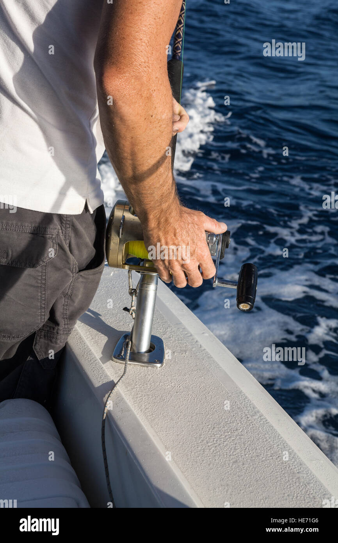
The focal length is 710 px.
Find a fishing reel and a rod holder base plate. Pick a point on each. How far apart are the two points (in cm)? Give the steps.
Fishing reel: pixel (146, 288), depth ≈ 114.4 cm
Rod holder base plate: pixel (140, 356), depth ≈ 119.0 cm
Gap in the image plane ≈ 11.7 cm
Depth gap = 119.0 − 114.4 = 4.6 cm
Distance = √(gap in the image plane² + depth gap²) = √(11.7² + 4.6²) = 12.6 cm
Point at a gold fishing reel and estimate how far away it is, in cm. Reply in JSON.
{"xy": [126, 240], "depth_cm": 112.1}
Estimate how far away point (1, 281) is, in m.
1.085
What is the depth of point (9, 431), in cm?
108.0
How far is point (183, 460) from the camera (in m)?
1.012
